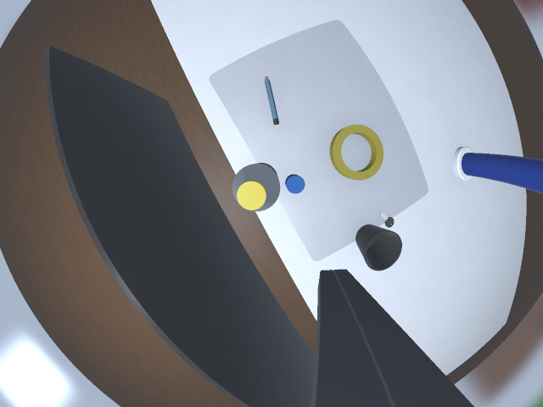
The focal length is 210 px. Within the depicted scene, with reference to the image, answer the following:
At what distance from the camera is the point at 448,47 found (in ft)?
1.082

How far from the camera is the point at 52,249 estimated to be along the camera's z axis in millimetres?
1204

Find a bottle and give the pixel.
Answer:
[254, 190]

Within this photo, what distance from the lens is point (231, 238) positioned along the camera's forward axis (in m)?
1.026

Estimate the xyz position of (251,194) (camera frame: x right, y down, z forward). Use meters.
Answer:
(-0.020, -0.009, 0.216)

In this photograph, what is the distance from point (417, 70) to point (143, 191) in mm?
776

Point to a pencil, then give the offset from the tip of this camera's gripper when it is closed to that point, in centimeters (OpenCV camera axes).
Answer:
(271, 101), offset (-2.6, -22.6, 28.4)

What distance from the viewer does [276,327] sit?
962 millimetres

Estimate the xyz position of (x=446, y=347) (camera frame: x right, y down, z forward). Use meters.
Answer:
(0.756, 0.621, 0.544)

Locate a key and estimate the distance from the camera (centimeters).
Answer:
[388,220], 42.4 centimeters

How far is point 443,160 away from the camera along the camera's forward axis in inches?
15.65

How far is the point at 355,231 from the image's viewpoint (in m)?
0.433

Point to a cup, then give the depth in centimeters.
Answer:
(379, 247), 41.6 centimeters

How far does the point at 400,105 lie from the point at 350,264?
1.240 ft

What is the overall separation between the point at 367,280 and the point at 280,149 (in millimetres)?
367

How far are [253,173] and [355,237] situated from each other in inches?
11.64

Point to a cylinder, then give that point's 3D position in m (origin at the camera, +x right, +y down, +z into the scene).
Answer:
(294, 183), at (0.042, -0.036, 0.378)

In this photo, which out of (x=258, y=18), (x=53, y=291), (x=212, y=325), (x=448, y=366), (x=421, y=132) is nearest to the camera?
(x=258, y=18)

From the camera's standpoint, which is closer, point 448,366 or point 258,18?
point 258,18

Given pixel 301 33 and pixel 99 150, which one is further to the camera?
pixel 99 150

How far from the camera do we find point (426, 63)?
348mm

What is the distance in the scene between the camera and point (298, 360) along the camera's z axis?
0.970m
